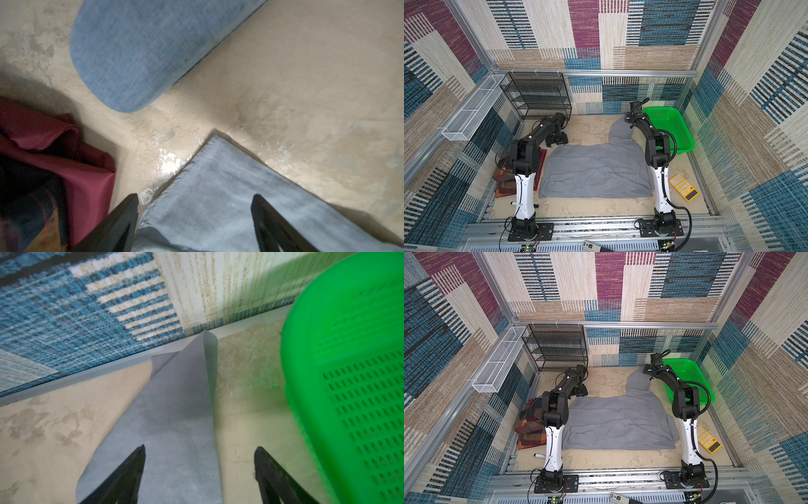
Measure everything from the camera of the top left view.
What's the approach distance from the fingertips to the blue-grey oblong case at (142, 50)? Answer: 1.6 centimeters.
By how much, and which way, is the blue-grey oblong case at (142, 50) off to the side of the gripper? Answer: Left: 2.4 centimeters.
